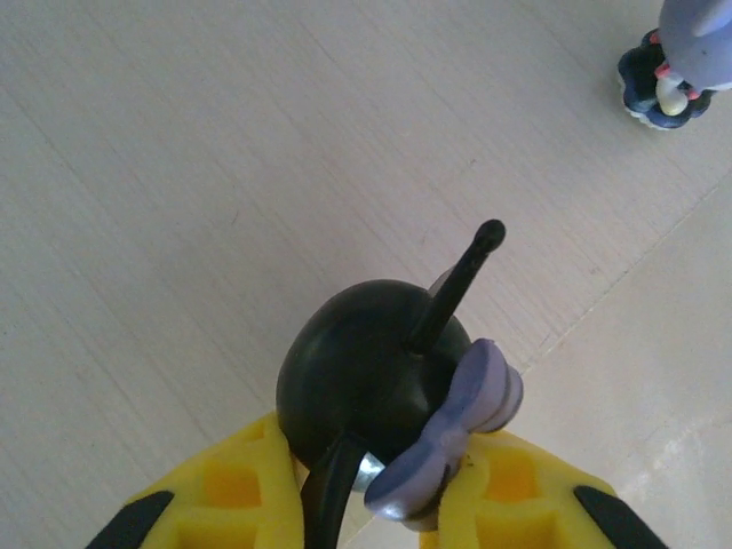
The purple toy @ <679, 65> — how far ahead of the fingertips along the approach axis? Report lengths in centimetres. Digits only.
5.0
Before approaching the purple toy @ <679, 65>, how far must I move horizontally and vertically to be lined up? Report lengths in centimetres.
7.4 right, 7.1 up
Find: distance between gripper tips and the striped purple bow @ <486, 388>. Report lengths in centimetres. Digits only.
3.4
